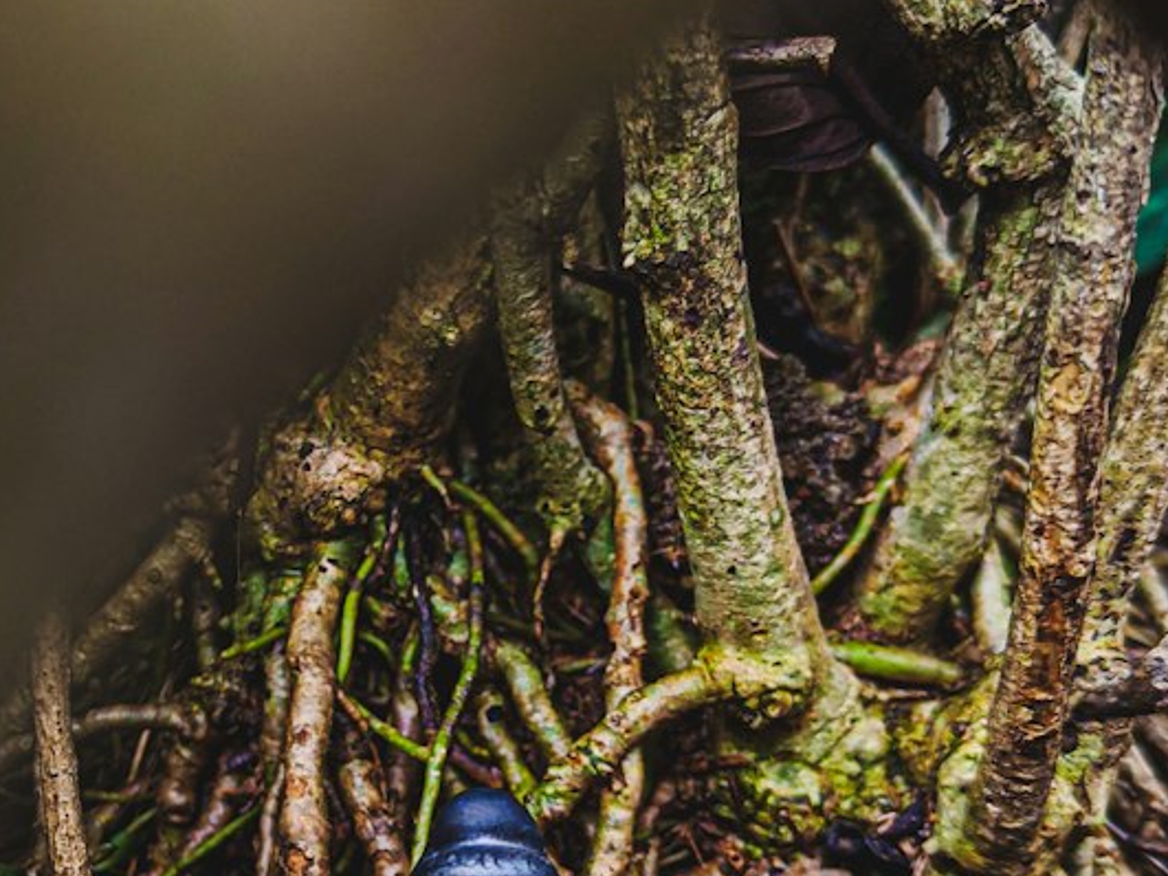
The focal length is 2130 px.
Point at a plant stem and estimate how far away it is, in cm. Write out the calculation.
Position in the image: (1063, 465)
Endpoints: (999, 874), (1129, 25)
Size in the image = √((1129 - 999)² + (874 - 25)²) = 859 px
Real size ≈ 14.8 cm
Distance = focal length × real size / size in the image = 2130 × 14.8 / 859 = 36.7 cm
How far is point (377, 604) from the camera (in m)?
0.436
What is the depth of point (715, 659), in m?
0.412
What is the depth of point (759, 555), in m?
0.405
